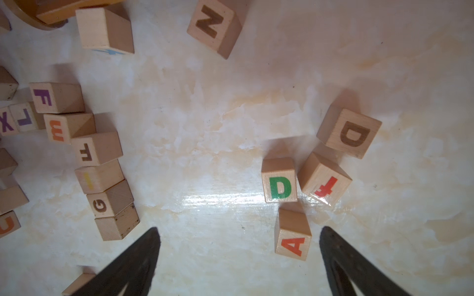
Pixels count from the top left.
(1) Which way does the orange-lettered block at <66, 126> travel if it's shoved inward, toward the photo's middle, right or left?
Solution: right
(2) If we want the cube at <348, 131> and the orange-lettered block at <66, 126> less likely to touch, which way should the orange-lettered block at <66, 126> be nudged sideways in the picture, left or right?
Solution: left
